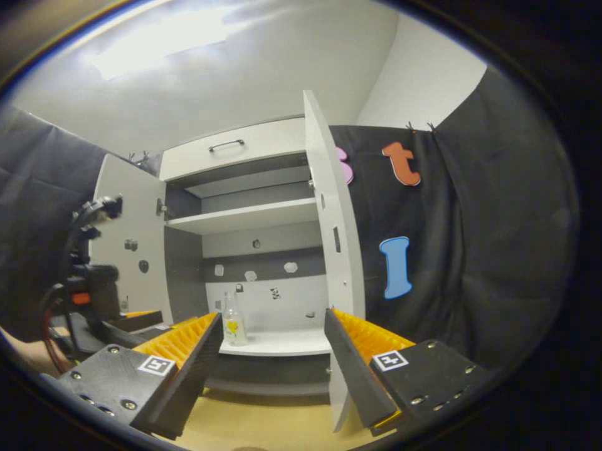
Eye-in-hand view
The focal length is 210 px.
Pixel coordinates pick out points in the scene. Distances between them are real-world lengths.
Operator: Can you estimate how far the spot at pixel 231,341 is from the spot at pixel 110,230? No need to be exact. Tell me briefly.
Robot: roughly 0.52 m
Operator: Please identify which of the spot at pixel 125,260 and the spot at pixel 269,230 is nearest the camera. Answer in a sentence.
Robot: The spot at pixel 125,260 is in front.
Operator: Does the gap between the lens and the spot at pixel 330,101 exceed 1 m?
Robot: Yes
